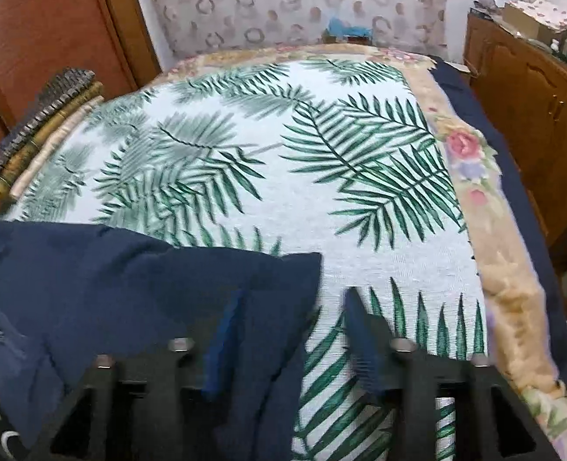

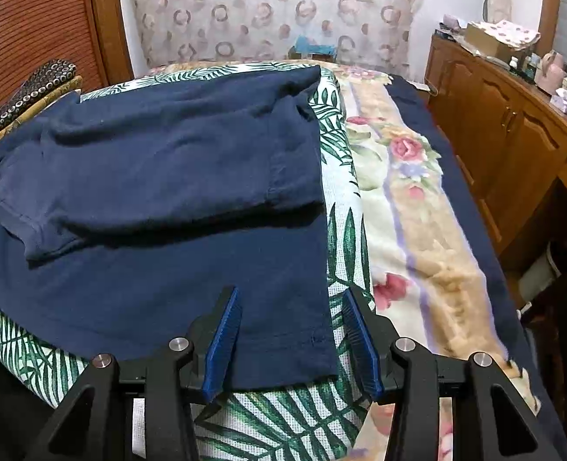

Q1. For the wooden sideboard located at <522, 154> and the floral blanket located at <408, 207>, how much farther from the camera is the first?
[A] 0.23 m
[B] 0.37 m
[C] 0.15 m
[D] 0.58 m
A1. [A] 0.23 m

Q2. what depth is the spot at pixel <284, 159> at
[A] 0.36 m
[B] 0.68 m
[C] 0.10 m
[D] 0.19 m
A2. [D] 0.19 m

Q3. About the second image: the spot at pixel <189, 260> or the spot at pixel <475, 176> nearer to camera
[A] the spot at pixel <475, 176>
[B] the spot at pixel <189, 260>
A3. [B] the spot at pixel <189, 260>

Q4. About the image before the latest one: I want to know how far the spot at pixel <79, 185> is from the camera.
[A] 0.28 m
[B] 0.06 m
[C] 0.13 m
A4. [A] 0.28 m

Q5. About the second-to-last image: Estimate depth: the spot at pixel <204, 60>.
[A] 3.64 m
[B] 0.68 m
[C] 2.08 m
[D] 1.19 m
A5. [D] 1.19 m

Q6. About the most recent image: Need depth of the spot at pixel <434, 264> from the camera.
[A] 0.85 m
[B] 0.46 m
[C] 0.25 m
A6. [B] 0.46 m

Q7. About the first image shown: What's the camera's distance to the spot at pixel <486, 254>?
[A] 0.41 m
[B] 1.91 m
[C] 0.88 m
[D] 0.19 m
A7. [A] 0.41 m

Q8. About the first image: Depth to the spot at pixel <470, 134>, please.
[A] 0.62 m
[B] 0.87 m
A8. [A] 0.62 m

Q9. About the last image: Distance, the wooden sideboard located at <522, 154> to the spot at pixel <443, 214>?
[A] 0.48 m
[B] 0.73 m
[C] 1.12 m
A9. [B] 0.73 m

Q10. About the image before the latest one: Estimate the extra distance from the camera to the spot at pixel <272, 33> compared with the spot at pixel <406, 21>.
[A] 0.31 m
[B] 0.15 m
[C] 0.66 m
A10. [A] 0.31 m

